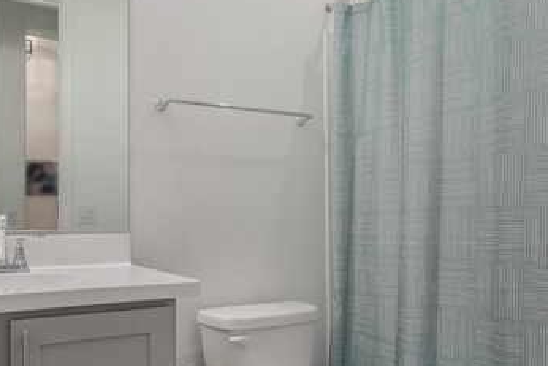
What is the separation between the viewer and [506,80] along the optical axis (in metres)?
1.37

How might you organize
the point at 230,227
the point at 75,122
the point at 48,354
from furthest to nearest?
the point at 230,227 > the point at 75,122 > the point at 48,354

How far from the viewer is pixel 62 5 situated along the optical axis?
1.48 metres

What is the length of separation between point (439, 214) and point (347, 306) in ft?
1.68

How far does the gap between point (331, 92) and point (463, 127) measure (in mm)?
590

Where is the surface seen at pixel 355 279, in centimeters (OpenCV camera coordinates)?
(29, 36, 180)

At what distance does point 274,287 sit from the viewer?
181 centimetres

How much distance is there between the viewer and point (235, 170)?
1757mm

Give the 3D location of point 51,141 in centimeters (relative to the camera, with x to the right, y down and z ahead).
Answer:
(-71, -13, 143)

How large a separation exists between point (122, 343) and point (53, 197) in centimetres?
62

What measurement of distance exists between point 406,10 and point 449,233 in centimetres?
76

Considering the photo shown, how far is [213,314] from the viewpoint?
5.02ft

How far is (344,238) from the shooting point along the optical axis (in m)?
1.84

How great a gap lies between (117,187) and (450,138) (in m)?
1.05

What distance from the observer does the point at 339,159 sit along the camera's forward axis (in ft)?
6.18

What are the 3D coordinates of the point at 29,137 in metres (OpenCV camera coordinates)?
(-0.77, -0.15, 1.40)

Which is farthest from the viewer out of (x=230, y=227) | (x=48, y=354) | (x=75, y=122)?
(x=230, y=227)

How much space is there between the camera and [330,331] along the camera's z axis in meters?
1.89

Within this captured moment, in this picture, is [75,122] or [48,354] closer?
[48,354]

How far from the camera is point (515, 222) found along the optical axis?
4.38 ft

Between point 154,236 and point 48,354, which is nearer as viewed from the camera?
point 48,354

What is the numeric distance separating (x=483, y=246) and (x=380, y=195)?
0.40 metres
